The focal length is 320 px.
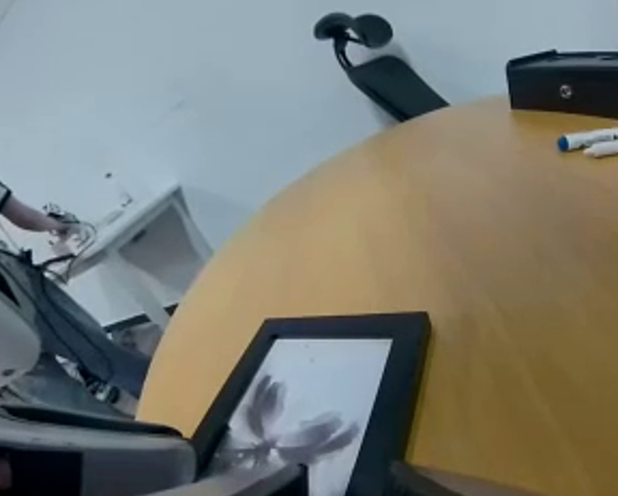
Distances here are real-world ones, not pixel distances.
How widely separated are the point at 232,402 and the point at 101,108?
1948 millimetres

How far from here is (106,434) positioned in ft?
0.32

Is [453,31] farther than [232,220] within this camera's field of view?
No

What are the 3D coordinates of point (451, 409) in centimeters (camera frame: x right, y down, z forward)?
(6.5, 7.3, 12.7)

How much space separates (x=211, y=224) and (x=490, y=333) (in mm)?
1810

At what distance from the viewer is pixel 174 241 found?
75.35 inches

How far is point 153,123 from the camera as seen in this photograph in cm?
157.4

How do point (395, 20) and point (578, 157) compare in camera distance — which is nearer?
point (578, 157)

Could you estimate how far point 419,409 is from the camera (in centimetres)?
13.4

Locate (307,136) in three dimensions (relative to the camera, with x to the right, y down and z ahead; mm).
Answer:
(-9, -510, 1473)

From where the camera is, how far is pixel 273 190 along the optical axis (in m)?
1.64

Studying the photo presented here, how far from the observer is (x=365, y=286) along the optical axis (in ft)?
0.78

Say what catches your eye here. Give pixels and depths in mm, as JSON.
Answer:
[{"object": "black box", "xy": [595, 78], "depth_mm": 334}]

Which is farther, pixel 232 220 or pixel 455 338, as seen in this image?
pixel 232 220

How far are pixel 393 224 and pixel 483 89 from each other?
1.24 meters

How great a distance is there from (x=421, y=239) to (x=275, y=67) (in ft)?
4.42

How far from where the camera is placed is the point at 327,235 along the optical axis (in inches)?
13.67

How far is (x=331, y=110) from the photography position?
4.565ft
